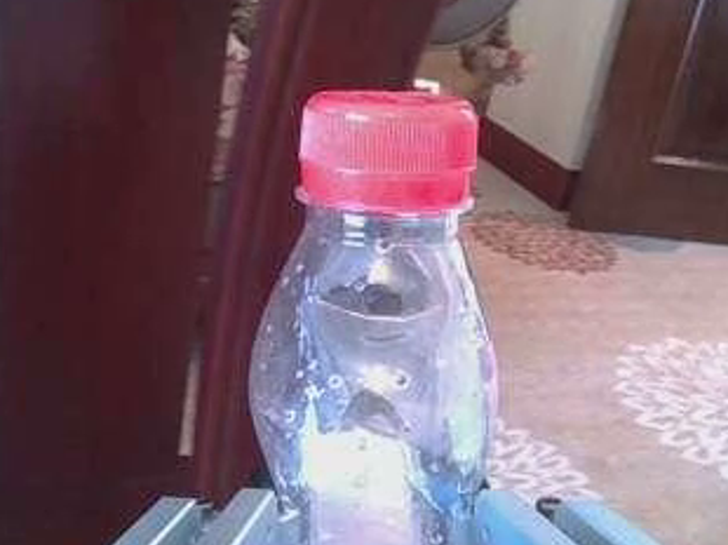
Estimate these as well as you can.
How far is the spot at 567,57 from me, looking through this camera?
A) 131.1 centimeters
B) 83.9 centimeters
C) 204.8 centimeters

C

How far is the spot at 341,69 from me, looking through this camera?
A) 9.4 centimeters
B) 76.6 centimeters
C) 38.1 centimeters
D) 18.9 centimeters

C

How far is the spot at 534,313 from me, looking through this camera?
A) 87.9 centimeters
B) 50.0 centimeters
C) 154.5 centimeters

C

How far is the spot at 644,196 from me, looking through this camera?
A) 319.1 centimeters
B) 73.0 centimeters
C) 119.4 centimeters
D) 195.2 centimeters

D

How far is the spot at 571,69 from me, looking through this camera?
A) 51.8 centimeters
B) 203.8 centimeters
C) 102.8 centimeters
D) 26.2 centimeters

B

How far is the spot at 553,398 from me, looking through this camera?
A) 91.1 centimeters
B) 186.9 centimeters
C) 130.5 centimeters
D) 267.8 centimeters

C

